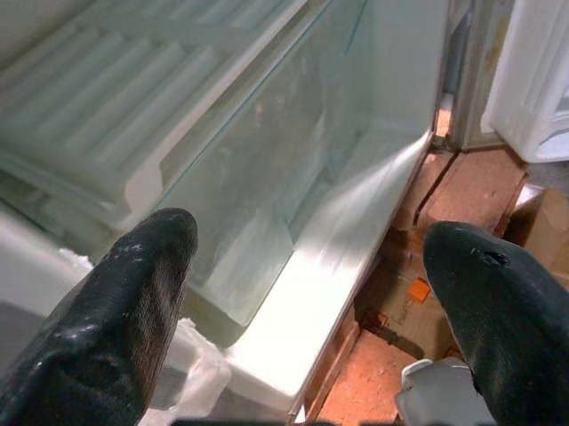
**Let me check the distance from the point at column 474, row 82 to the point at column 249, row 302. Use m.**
0.351 m.

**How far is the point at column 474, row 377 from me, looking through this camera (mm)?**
79 mm.

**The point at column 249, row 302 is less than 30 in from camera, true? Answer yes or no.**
Yes.

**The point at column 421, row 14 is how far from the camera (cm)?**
36.8 cm.

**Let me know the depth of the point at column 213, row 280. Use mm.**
319 mm.

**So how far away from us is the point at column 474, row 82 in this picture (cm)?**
40.4 cm.

